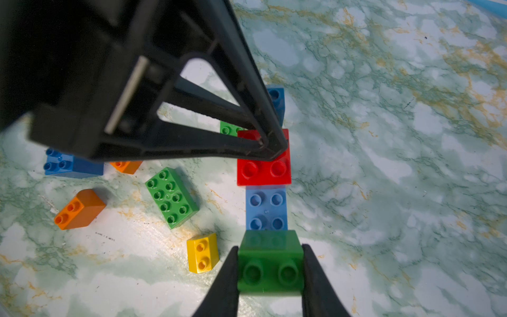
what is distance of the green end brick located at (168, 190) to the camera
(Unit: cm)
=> About 21.0 centimetres from the camera.
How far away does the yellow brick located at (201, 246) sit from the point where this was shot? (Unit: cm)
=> Roughly 18.8 centimetres.
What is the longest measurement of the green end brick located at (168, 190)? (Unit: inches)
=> Looks like 2.4 inches.
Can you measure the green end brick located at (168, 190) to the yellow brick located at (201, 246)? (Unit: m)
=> It's about 0.073 metres.
